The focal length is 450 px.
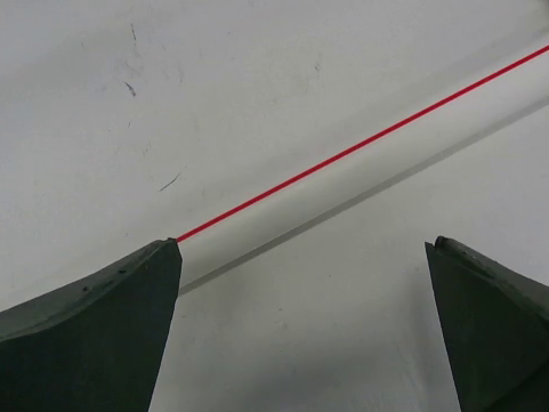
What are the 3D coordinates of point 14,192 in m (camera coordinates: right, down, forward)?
(-0.133, -0.007, 0.238)

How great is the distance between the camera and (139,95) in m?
0.242

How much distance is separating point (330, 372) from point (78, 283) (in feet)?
0.327

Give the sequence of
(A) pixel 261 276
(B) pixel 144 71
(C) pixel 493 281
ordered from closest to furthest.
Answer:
1. (C) pixel 493 281
2. (A) pixel 261 276
3. (B) pixel 144 71

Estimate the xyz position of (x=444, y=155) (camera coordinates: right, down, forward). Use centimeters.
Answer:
(7.3, -2.2, 18.6)

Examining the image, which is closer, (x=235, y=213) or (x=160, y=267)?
(x=160, y=267)

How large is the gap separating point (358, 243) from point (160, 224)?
9.1cm

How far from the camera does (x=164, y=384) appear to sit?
18.0cm

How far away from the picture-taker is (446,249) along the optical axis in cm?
13.2

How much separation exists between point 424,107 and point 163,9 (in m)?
0.173

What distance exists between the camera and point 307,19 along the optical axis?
235 mm

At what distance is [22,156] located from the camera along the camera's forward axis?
9.68 inches

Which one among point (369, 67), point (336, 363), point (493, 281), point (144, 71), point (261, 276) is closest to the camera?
point (493, 281)

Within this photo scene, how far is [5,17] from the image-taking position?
0.971 ft

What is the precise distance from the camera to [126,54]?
25.7 cm

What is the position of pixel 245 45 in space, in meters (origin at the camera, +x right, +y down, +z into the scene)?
(-0.015, -0.086, 0.238)

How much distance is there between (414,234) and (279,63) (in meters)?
0.113

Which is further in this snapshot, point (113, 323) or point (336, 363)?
point (336, 363)

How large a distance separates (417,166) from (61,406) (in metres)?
0.155

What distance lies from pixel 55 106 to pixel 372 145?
0.184m

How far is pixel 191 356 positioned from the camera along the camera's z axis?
0.182 meters

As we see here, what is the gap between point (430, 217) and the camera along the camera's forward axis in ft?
0.584
